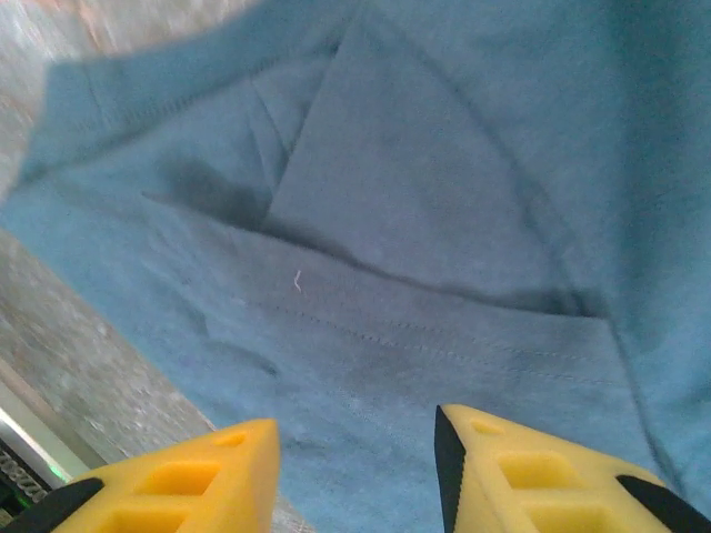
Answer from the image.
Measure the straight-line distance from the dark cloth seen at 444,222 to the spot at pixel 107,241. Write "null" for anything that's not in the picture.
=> 10.8 centimeters
